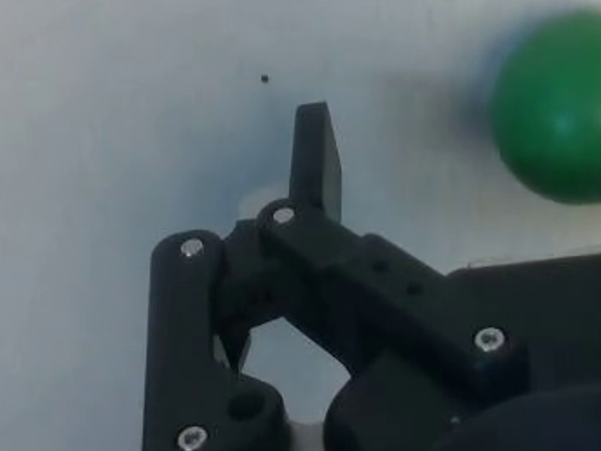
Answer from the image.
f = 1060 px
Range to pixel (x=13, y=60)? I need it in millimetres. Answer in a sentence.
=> I'd say 282 millimeters.
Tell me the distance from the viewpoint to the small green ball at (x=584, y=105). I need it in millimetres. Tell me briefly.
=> Depth: 226 millimeters.
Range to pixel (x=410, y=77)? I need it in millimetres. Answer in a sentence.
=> It's about 270 millimeters away.
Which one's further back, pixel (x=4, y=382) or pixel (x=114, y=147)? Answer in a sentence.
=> I think pixel (x=4, y=382).
